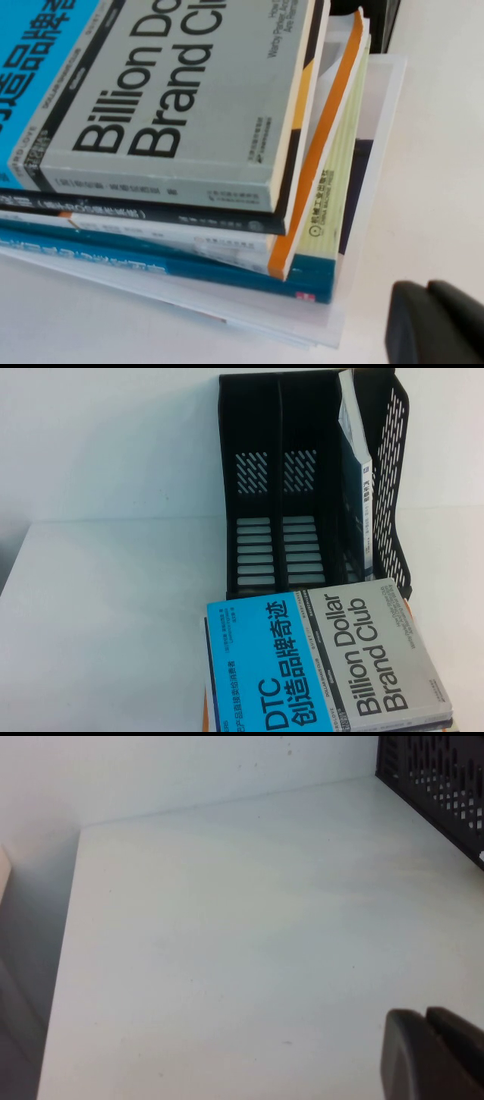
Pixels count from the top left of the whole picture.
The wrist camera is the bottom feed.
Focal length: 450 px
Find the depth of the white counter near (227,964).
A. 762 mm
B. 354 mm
B
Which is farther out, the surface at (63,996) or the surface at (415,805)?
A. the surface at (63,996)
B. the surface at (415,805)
B
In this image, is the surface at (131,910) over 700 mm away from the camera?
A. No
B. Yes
A
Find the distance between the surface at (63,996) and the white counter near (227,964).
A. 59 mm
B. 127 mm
B
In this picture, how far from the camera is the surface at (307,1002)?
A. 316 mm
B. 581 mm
A
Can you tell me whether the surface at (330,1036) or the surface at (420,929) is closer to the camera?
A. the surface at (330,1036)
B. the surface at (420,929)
A
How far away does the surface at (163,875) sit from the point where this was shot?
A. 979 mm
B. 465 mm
B
